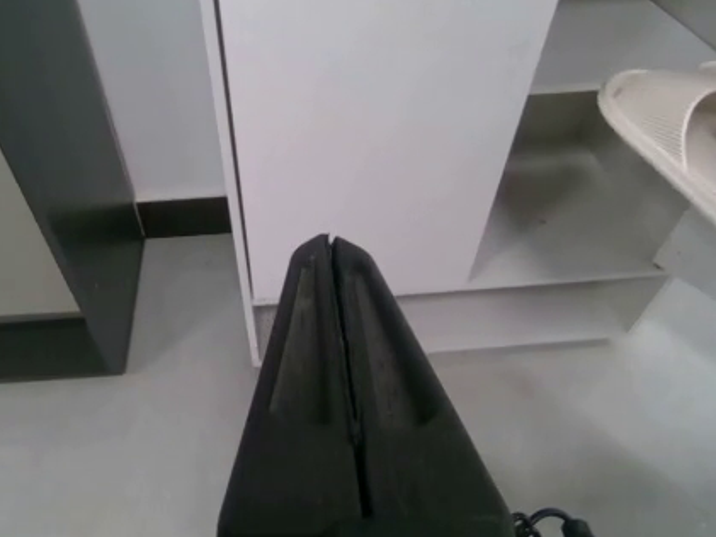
Q1. Estimate the distance from the camera to the spot at pixel (x=653, y=429). [cm] Use a full sentence.
A1. Looking through the camera, the spot at pixel (x=653, y=429) is about 74.3 cm away.

Q2. Determine whether the spot at pixel (x=619, y=390) or the spot at pixel (x=109, y=28) is closer to the camera. Use a full sentence.
A2. Out of the spot at pixel (x=619, y=390) and the spot at pixel (x=109, y=28), closest to the camera is the spot at pixel (x=109, y=28).

Q3. Distance of the spot at pixel (x=545, y=259) from the lens? [cm] Tell me briefly.
A3. The depth of the spot at pixel (x=545, y=259) is 71.4 cm.

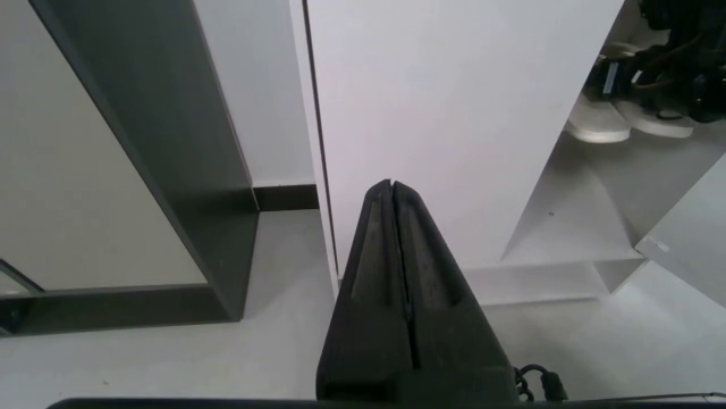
Q4. Estimate the distance from the camera to the spot at pixel (x=589, y=161). [cm] Use a full sentence.
A4. Looking through the camera, the spot at pixel (x=589, y=161) is about 69.9 cm away.

Q5. Determine whether the spot at pixel (x=219, y=66) or the spot at pixel (x=252, y=242) is closer to the camera. Use a full sentence.
A5. Out of the spot at pixel (x=219, y=66) and the spot at pixel (x=252, y=242), closest to the camera is the spot at pixel (x=219, y=66).

Q6. Distance of the spot at pixel (x=45, y=131) from the lens? [cm] Tell me briefly.
A6. The depth of the spot at pixel (x=45, y=131) is 35.3 cm.

